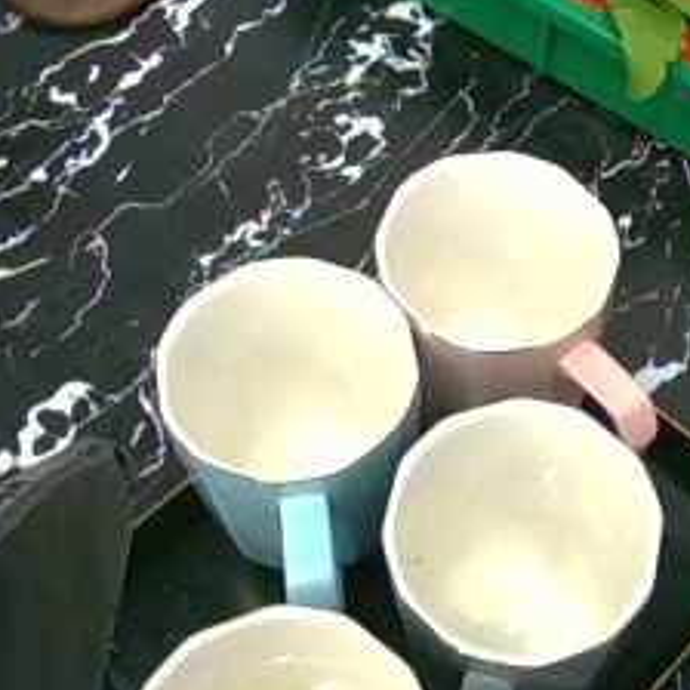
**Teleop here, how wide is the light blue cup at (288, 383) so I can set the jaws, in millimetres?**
80 millimetres.

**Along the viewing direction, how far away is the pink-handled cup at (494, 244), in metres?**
0.442 metres.

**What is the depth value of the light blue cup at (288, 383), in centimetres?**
40.5 centimetres.

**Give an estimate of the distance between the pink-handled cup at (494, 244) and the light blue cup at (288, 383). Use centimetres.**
9.2 centimetres.

